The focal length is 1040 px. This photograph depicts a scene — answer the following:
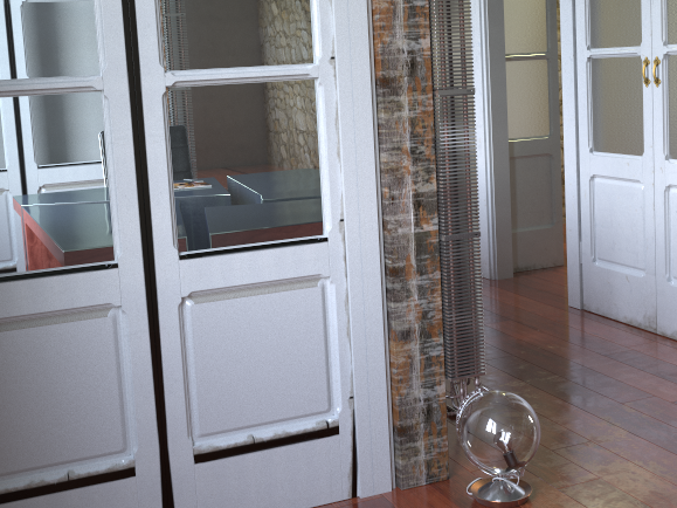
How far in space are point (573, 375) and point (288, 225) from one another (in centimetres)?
158

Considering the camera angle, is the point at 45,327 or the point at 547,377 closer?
the point at 45,327

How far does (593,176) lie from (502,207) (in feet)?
3.04

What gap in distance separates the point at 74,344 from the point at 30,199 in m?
0.37

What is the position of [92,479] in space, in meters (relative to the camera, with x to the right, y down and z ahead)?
(-0.60, 0.55, 2.59)

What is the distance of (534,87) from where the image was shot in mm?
5530

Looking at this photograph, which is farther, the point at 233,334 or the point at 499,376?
the point at 499,376

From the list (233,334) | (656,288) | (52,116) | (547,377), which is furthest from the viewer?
(656,288)

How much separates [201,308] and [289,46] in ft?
2.31

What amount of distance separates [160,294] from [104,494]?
1.68 feet

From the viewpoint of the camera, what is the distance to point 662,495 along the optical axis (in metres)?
2.77

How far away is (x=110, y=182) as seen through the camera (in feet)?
8.25

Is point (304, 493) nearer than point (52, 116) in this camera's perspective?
No

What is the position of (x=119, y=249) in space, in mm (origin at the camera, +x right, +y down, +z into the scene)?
(-532, -11, 2539)

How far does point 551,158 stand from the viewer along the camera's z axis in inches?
222

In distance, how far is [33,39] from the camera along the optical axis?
240 centimetres

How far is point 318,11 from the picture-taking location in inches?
104

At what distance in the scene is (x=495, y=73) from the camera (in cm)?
530

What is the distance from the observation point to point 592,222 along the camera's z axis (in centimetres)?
461

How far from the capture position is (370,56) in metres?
2.71

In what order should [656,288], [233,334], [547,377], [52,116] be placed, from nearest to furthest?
[52,116] → [233,334] → [547,377] → [656,288]

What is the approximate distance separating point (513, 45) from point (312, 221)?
3.07 meters

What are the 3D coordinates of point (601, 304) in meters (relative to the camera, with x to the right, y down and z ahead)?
(1.17, 0.23, 4.61)
